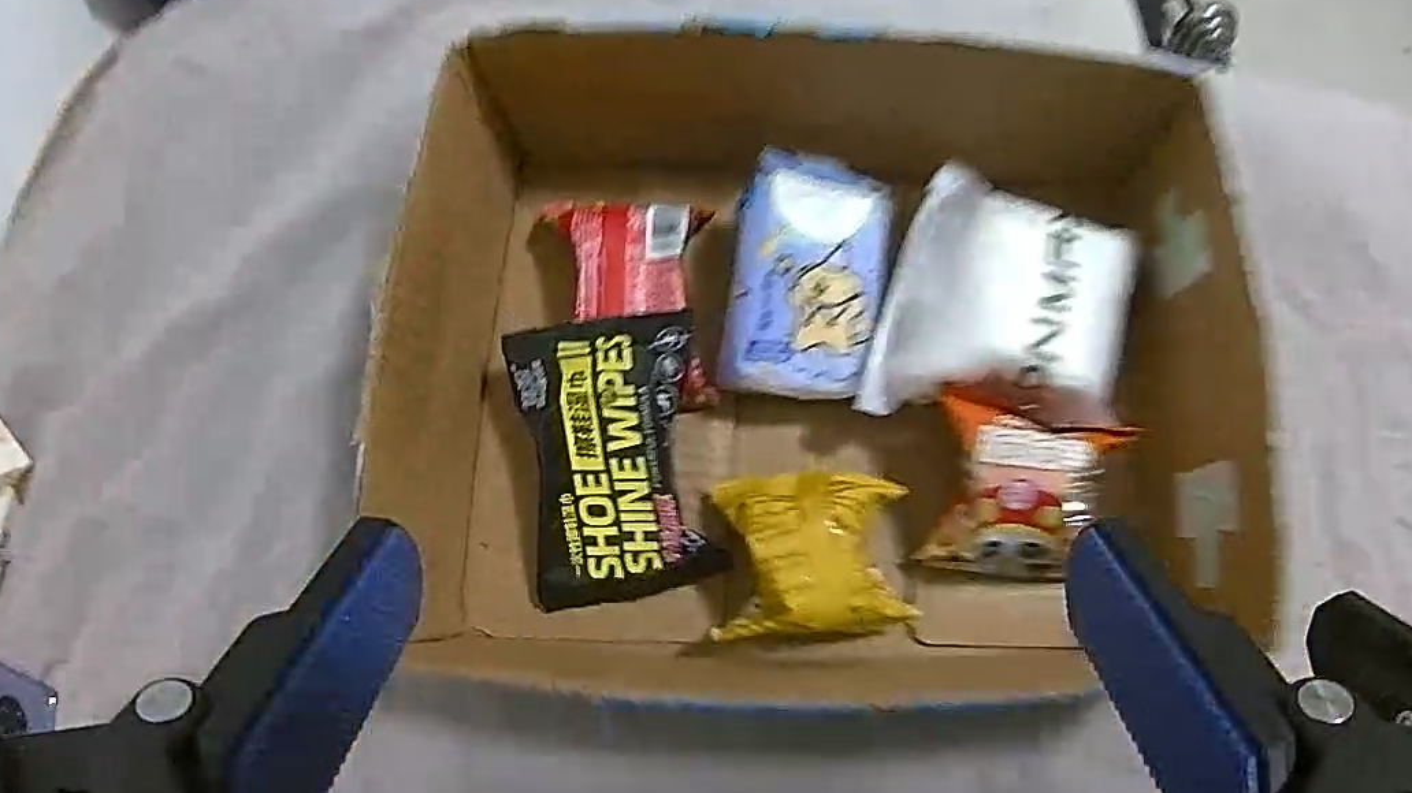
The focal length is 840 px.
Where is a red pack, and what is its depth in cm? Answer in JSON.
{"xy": [625, 265], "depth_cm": 36.8}
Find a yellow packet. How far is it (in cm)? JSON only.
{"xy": [809, 553], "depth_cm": 30.4}
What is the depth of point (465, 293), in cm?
35.5
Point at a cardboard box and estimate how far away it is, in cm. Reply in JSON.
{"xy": [426, 342], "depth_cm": 31.9}
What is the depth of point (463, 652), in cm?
26.9
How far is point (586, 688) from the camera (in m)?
0.235
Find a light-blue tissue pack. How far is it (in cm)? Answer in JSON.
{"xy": [802, 274], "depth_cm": 36.0}
